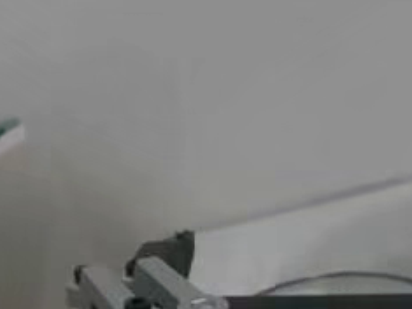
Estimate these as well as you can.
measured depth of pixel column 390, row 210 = 67 cm
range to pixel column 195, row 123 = 77 cm
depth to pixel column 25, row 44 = 79 cm
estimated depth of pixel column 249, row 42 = 72 cm
